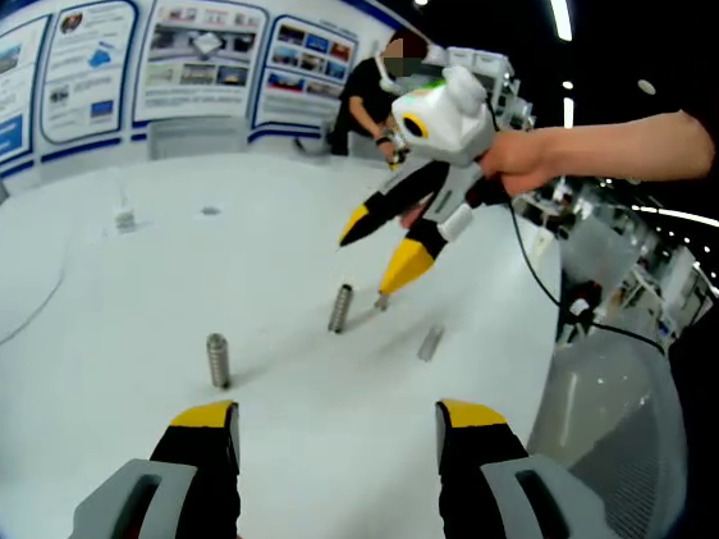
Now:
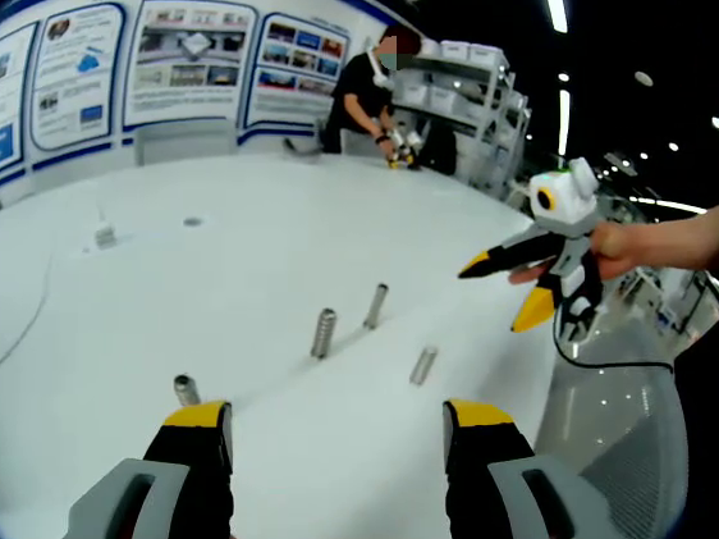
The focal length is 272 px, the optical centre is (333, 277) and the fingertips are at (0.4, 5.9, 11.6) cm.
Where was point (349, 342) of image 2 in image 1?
[363, 320]
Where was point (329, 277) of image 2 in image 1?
[341, 263]
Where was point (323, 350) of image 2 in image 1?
[339, 324]
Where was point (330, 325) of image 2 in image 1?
[347, 301]
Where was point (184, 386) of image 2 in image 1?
[218, 343]
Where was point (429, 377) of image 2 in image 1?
[436, 354]
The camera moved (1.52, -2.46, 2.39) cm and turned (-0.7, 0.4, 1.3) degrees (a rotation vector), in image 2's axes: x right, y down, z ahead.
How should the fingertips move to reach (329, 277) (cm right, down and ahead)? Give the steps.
Match in image 1: (341, 263)
Lens distortion: small
Without the rotation = (341, 263) rotated by (0.7, -0.4, -1.3) degrees = (339, 260)
Shift in y = 260 − 277 = -17 px
Pixels from centre = 260 − 277 = -17 px
Depth = (focal length × move down − pixels from centre × move ahead) ÷ shift = (272 × (-2.46) − (-17) × 2.39) ÷ (-17) = (-669.12 − (-40.63)) ÷ (-17) = -628.49 ÷ (-17) = 37.0 cm
Right of the camera = (x − centre x) × depth ÷ focal length = (329 − 333) × 37.0 ÷ 272 = -0.5 cm
Down from the camera = (y − centre y) × depth ÷ focal length = (277 − 277) × 37.0 ÷ 272 = 0.0 cm
Offset = (right, down, depth) − fingertips = (-0.5, 0.0, 37.0) − (0.4, 5.9, 11.6) = (-0.9, -5.9, 25.4) cm
Between the fingers? no
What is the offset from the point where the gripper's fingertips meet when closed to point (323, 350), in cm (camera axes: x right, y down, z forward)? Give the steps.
Match in image 1: (339, 324)
Lens distortion: small
Without the rotation = (339, 324) rotated by (0.7, -0.4, -1.3) degrees = (338, 320)
Shift in y = 320 − 350 = -30 px
Pixels from centre = 320 − 277 = 43 px
Depth = (focal length × move down − pixels from centre × move ahead) ÷ shift = (272 × (-2.46) − 43 × 2.39) ÷ (-30) = (-669.12 − 102.77) ÷ (-30) = -771.89 ÷ (-30) = 25.7 cm
Right of the camera = (x − centre x) × depth ÷ focal length = (323 − 333) × 25.7 ÷ 272 = -0.9 cm
Down from the camera = (y − centre y) × depth ÷ focal length = (350 − 277) × 25.7 ÷ 272 = 6.9 cm
Offset = (right, down, depth) − fingertips = (-0.9, 6.9, 25.7) − (0.4, 5.9, 11.6) = (-1.3, 1.0, 14.1) cm
Between the fingers? no
